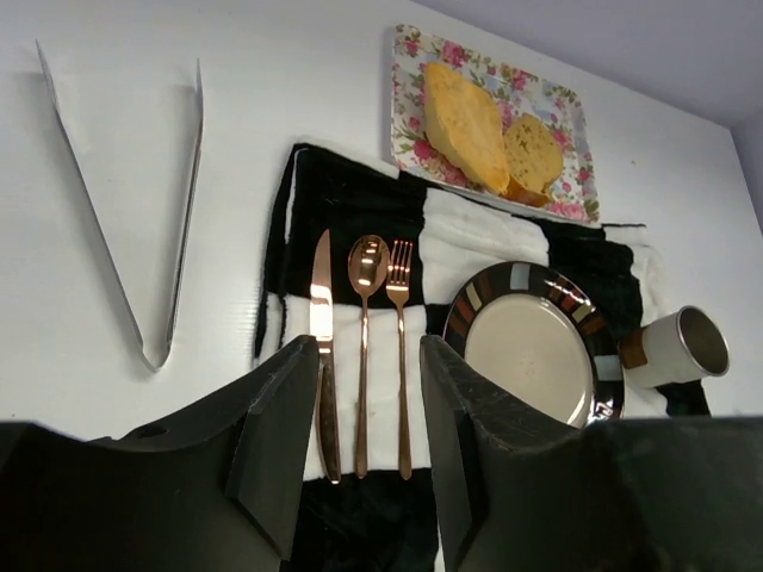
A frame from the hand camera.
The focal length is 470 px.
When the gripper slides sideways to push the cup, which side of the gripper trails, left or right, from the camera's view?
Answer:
left
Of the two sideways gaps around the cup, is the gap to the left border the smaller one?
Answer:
no
